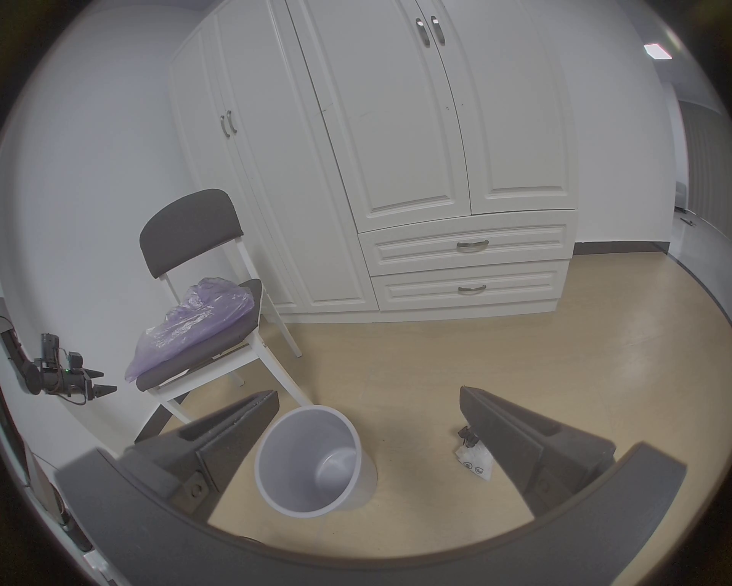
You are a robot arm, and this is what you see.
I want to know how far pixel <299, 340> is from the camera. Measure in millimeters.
1001 mm
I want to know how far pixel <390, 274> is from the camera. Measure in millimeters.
775 mm
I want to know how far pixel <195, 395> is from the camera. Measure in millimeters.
788 mm
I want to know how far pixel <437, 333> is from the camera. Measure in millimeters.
800 mm
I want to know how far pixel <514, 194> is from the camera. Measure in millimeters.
491 mm
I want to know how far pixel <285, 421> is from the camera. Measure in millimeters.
379 mm
